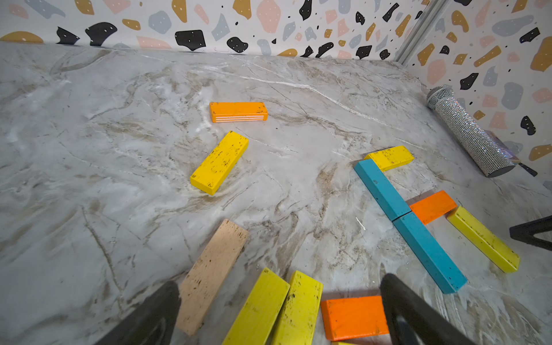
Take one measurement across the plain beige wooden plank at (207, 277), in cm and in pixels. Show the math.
Actual span ≈ 2.9 cm
Edges: (191, 268), (221, 284)
Span in pixels = √((221 - 191)² + (284 - 268)²) = 34 px
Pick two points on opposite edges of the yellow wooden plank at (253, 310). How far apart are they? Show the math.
Actual span ≈ 2.8 cm
Edges: (243, 305), (274, 322)
Span in pixels = √((274 - 243)² + (322 - 305)²) = 35 px
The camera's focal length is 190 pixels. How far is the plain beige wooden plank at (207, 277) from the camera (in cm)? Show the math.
Depth = focal length × actual span / span in pixels = 190 × 2.9 / 34 = 16.2 cm
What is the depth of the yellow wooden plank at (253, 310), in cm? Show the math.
Depth = focal length × actual span / span in pixels = 190 × 2.8 / 35 = 15.2 cm
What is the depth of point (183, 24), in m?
0.375
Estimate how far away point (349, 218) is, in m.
0.251
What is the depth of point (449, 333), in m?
0.062
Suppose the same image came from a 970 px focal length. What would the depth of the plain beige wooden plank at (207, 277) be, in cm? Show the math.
Depth = focal length × actual span / span in pixels = 970 × 2.9 / 34 = 82.7 cm
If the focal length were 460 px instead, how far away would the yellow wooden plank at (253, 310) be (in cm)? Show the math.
Depth = focal length × actual span / span in pixels = 460 × 2.8 / 35 = 36.8 cm
